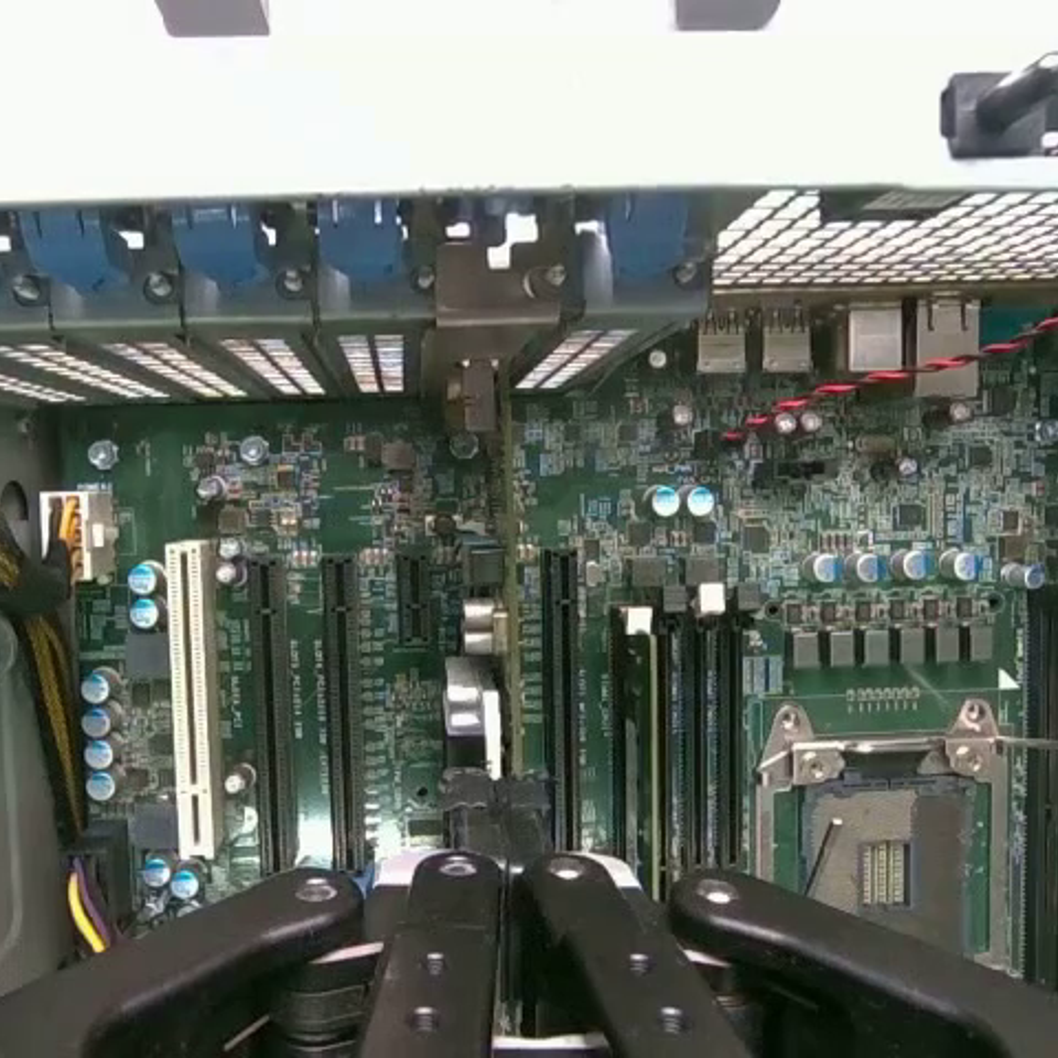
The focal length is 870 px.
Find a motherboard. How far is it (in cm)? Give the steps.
Location: (732, 618)
Endpoints: (85, 685), (1038, 643)
Span in the image = sqrt((1038 - 85)**2 + (685 - 643)**2) = 954 px
Actual span ~ 27.4 cm
Distance from the camera = focal length * actual span / span in the image = 870 * 27.4 / 954 = 25.0 cm
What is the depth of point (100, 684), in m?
0.236
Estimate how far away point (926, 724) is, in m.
0.253
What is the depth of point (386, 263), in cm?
12.6
